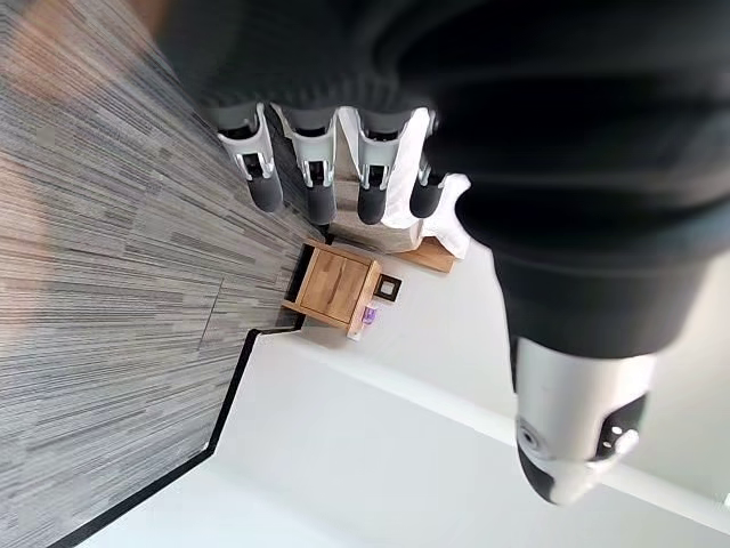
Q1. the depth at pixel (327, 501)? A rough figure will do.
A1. 60 inches.

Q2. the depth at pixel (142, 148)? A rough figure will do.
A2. 33 inches.

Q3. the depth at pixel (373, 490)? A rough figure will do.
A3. 59 inches.

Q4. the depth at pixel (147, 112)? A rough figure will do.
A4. 33 inches.

